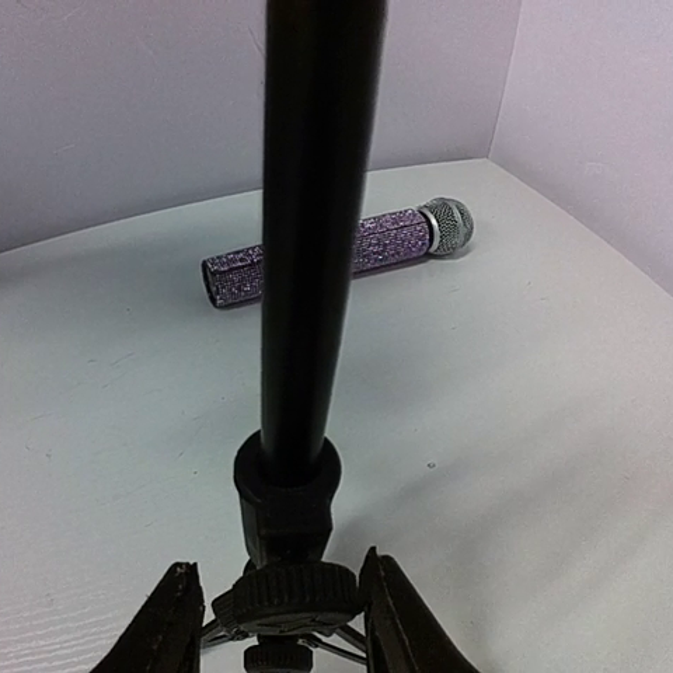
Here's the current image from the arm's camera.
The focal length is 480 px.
(1) Determine how far the end effector tips are from the glittery purple microphone at 391,241. [centimeters]
Solution: 32.2 centimeters
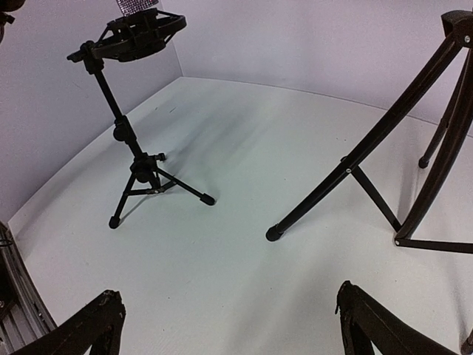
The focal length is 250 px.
(2) Determine how far the end effector tips are from the mic stand at 137,170. [centimeters]
Solution: 31.5 centimeters
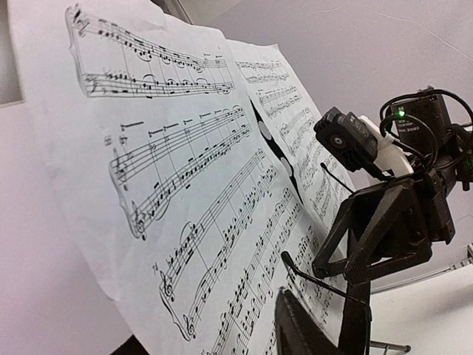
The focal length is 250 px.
(3) Determine how far the end effector tips are from the page at 148,185. [centimeters]
Solution: 5.8 centimeters
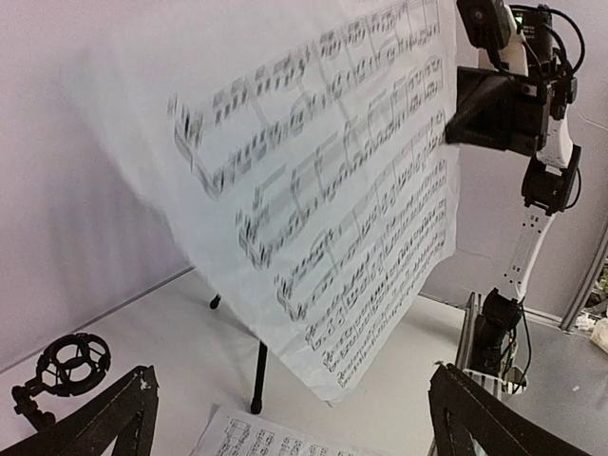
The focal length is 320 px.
(4) Determine how far the end effector tips are from the held page at 313,190. [centimeters]
Solution: 7.9 centimeters
